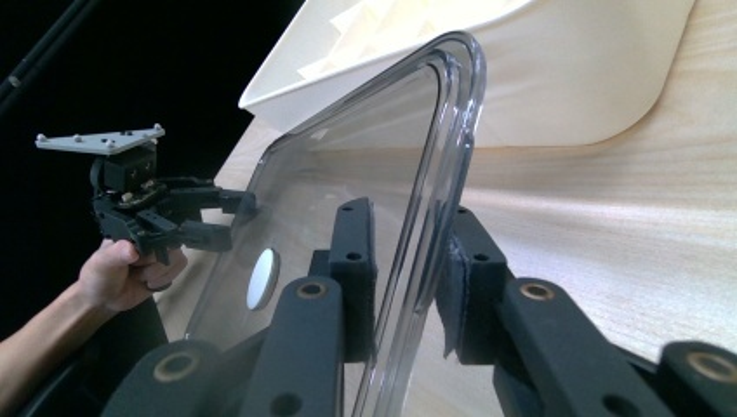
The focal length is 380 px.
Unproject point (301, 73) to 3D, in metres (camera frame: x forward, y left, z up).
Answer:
(0.349, 0.061, 0.126)

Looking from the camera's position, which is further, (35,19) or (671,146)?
(35,19)

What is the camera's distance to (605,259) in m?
0.129

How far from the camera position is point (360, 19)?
31.5 cm

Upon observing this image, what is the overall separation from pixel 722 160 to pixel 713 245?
30mm

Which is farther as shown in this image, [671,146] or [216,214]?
[216,214]

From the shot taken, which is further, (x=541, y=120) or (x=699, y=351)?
(x=541, y=120)

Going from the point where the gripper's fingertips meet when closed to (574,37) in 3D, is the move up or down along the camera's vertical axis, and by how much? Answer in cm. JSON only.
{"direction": "up", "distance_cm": 6.0}

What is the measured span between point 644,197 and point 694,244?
2.3cm

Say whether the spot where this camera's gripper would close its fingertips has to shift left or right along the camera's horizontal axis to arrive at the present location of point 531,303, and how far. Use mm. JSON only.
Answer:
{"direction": "right", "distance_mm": 21}

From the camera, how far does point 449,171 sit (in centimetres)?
10.2

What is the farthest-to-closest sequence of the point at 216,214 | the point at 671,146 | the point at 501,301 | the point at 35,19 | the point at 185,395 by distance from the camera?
the point at 35,19, the point at 216,214, the point at 671,146, the point at 501,301, the point at 185,395

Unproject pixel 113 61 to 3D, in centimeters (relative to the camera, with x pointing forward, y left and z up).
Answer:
(109.8, 74.3, 43.5)

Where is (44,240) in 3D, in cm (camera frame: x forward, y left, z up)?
(103.5, 89.2, -8.6)

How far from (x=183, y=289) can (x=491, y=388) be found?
0.381 m

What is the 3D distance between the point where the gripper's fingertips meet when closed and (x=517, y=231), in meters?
0.072

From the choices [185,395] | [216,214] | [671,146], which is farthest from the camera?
[216,214]

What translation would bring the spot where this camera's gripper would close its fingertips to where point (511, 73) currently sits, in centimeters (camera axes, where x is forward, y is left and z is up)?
(2.0, -4.2, 5.6)

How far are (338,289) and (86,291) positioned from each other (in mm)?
386

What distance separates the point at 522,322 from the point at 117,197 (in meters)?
0.373

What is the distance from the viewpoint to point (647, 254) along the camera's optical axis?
0.121 meters

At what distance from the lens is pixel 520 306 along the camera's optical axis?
0.068 meters

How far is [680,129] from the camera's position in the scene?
0.439ft

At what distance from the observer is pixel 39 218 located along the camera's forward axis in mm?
1026

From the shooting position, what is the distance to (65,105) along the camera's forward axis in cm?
105.7

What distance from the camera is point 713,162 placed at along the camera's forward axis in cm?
12.2

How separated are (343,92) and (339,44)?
0.131 metres
